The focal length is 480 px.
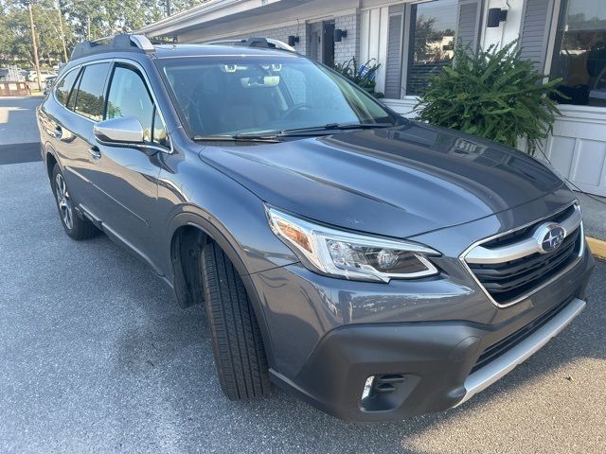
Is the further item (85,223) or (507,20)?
(507,20)

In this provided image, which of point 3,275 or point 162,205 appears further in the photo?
point 3,275

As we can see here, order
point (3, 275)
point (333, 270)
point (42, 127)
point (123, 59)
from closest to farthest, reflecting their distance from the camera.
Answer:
point (333, 270)
point (123, 59)
point (3, 275)
point (42, 127)

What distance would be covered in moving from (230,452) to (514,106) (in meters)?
4.71

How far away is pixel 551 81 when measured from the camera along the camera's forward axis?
5277mm

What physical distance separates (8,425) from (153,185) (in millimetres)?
1391

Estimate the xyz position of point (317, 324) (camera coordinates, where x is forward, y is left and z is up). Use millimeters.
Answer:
(1772, -55, -366)

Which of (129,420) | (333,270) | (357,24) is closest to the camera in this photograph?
(333,270)

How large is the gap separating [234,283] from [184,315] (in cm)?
126

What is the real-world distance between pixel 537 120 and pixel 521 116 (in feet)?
1.18

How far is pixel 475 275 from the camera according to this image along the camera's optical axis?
1801mm

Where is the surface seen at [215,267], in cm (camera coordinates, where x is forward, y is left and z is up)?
(229, 42, -19)

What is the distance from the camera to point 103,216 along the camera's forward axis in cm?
366

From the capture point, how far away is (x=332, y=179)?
6.98ft

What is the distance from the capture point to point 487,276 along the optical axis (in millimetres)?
1829

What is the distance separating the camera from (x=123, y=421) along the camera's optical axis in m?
2.35

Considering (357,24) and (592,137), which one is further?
(357,24)

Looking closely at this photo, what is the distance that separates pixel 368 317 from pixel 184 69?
81.6 inches

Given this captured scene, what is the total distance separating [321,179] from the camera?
6.96 feet

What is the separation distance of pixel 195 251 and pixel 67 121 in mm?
2253

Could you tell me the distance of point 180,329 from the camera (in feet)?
10.3

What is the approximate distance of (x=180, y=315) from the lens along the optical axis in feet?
10.9

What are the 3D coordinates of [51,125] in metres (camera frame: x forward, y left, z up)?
(4.50, 2.38, 0.97)
